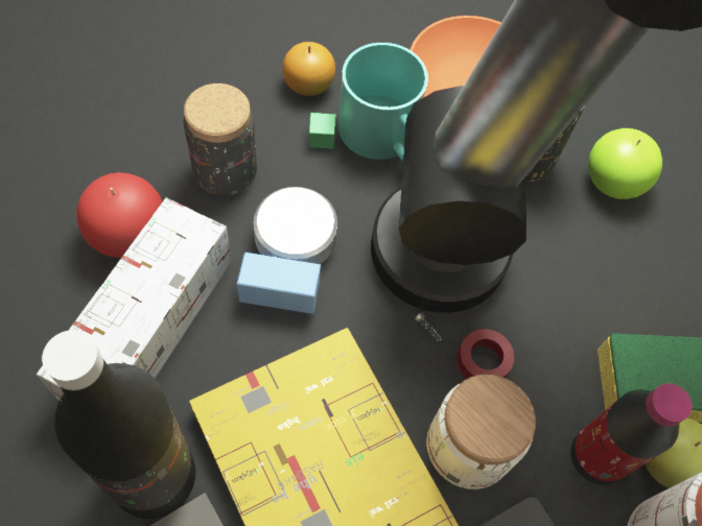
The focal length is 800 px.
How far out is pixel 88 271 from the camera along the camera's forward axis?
804mm

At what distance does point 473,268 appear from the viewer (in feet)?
2.606

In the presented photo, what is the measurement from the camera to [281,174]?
0.873 meters

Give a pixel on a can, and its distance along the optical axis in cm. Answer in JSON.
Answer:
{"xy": [296, 225], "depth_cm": 80.4}

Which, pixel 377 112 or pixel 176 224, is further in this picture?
pixel 377 112

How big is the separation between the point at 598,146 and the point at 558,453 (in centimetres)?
32.8

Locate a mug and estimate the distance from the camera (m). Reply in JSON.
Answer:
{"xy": [383, 87], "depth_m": 0.912}

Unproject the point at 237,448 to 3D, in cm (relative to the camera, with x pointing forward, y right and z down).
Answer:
(70.9, -10.1, 16.4)

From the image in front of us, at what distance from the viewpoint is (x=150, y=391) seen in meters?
0.544

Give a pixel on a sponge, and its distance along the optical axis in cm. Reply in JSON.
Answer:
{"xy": [672, 365], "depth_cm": 75.4}

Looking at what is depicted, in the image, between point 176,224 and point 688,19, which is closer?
point 688,19

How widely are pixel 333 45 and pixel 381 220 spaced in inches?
10.65

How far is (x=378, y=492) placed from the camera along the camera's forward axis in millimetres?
699

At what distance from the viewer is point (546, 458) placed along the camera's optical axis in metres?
0.746

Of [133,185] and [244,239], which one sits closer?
[133,185]

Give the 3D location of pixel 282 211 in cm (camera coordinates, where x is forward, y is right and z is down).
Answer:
(81.1, -6.9, -5.2)

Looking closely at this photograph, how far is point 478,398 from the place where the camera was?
667mm

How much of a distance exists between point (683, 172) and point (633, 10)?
486mm

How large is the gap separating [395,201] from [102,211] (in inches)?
11.38

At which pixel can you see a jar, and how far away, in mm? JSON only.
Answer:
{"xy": [481, 431], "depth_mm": 654}

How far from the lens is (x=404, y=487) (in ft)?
2.305
